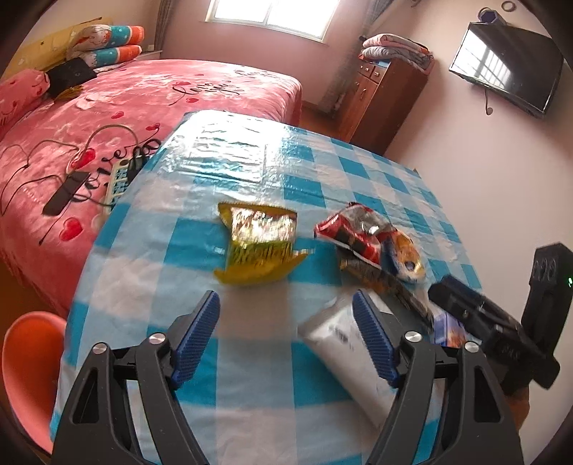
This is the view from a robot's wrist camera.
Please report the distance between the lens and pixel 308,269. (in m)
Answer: 0.211 m
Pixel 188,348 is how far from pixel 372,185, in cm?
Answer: 37.5 cm
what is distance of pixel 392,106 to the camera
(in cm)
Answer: 123.1 cm
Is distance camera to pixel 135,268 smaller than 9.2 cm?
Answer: no
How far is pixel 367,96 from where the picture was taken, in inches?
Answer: 51.2 in
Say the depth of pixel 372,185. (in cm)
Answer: 36.6 cm
